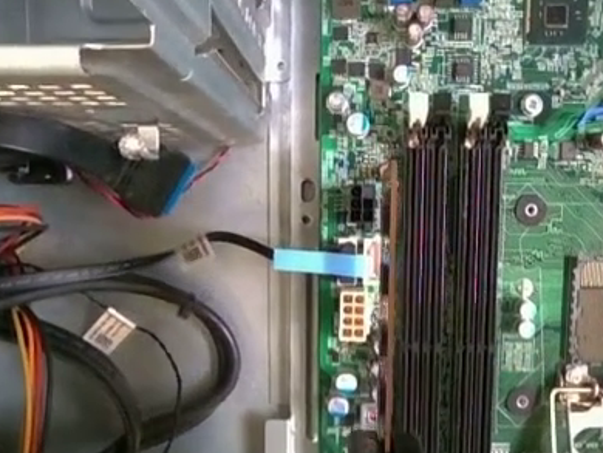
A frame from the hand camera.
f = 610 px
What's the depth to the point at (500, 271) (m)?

0.230

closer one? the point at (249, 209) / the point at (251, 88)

point at (251, 88)

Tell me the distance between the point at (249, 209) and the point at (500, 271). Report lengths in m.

0.102

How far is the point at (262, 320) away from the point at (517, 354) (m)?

0.103

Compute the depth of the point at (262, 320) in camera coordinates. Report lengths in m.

0.250

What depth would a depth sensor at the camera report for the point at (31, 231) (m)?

0.243

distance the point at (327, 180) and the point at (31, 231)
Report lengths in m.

0.116

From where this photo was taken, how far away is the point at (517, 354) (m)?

0.230

